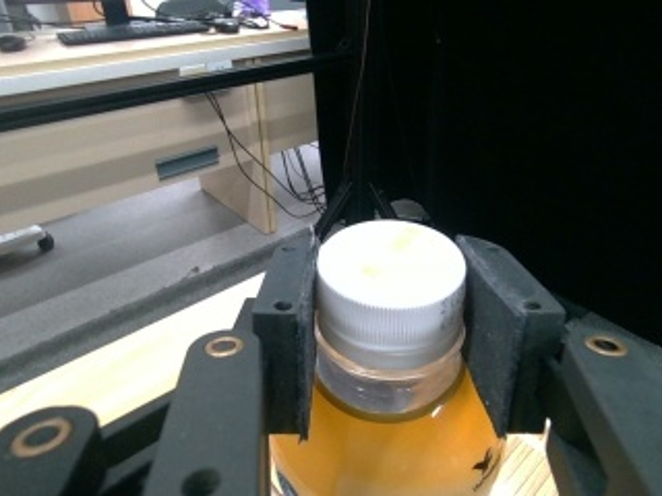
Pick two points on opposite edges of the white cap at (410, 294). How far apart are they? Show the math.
Actual size: about 2.6 cm
Opposite edges: (317, 294), (462, 294)
Size in the image = 462 - 317 = 145 px
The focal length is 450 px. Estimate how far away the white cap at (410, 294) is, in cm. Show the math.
Distance = focal length * actual size / size in the image = 450 * 2.6 / 145 = 8.1 cm
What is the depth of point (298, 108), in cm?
165.4
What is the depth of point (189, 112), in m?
1.397
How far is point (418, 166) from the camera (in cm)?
159.5
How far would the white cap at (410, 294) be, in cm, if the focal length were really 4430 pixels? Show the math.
Distance = focal length * actual size / size in the image = 4430 * 2.6 / 145 = 79.4 cm
